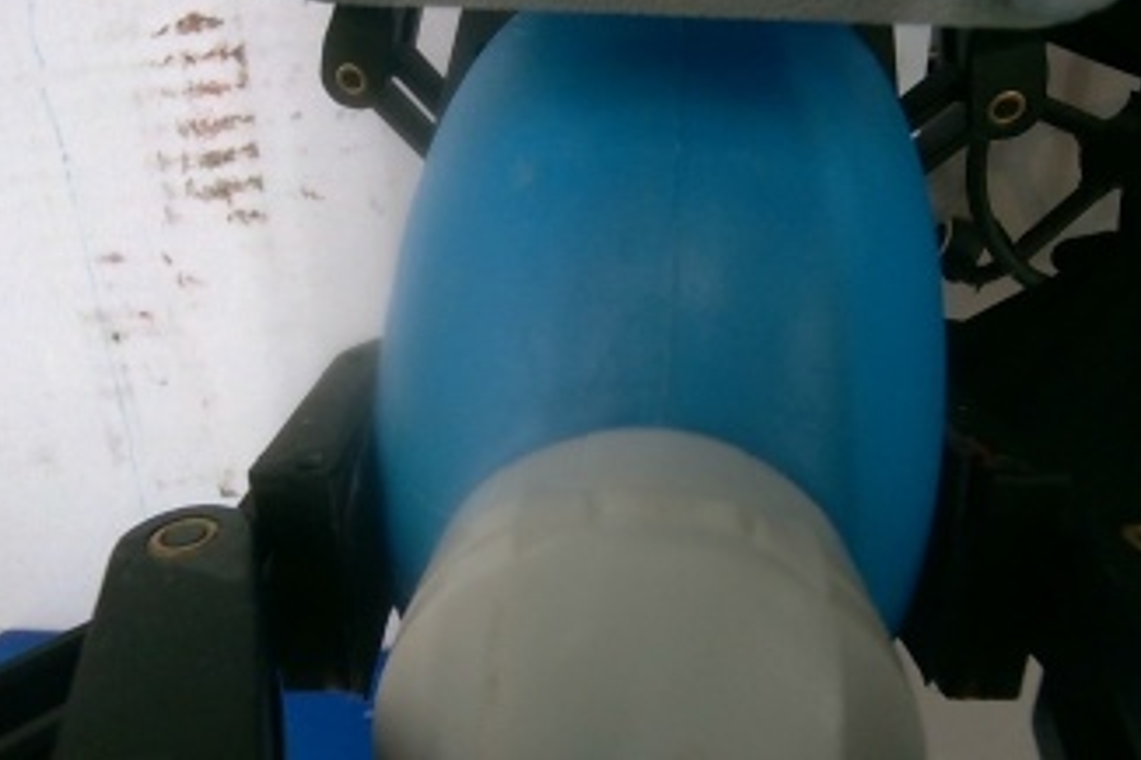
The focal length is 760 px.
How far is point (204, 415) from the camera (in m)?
0.312
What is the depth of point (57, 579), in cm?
33.8
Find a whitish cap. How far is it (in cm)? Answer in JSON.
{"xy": [645, 621], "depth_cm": 5.1}
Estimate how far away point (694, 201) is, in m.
0.068
